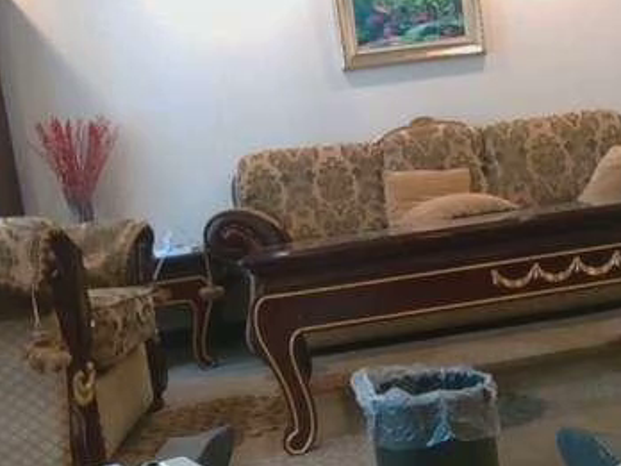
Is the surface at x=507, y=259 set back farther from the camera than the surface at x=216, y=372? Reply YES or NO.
NO
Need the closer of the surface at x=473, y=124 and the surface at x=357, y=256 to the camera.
the surface at x=357, y=256
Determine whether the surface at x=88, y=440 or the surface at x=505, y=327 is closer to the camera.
the surface at x=88, y=440
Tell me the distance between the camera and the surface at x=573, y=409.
175cm
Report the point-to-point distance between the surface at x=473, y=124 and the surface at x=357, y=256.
241cm
